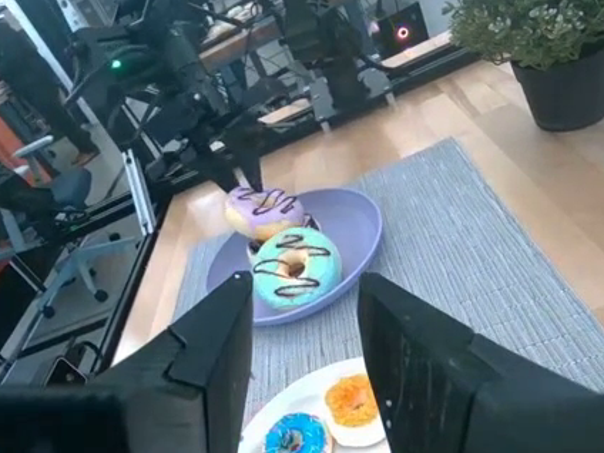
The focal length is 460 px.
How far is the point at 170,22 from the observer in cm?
46.1

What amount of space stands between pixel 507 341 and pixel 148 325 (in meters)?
0.37

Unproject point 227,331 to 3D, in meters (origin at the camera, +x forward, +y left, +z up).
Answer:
(0.074, 0.012, -0.017)

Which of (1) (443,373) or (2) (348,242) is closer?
(1) (443,373)

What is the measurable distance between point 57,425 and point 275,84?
0.45 meters

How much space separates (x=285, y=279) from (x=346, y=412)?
0.475 ft

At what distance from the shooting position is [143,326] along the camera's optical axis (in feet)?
1.72

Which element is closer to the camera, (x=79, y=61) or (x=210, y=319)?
(x=210, y=319)

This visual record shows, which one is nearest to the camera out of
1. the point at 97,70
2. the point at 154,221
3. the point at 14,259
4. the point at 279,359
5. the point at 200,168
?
the point at 279,359

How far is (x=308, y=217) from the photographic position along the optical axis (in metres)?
0.49

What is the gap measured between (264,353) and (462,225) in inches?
8.42

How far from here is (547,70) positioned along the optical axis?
43.6 centimetres

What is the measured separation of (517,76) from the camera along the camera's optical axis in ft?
1.56

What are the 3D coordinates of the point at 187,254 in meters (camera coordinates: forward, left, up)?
(0.618, 0.157, -0.037)

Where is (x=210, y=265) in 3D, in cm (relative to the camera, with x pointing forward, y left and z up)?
(55.1, 11.2, -4.7)

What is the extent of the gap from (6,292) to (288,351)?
2.44m

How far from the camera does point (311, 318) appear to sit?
419 mm

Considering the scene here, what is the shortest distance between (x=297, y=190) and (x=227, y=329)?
55.8 centimetres

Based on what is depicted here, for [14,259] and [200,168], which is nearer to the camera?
[200,168]

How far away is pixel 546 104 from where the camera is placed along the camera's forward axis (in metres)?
0.47

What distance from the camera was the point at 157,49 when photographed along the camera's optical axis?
0.46 metres

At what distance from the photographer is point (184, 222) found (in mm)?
703

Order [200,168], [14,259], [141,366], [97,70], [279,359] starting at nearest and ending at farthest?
[141,366], [279,359], [97,70], [200,168], [14,259]
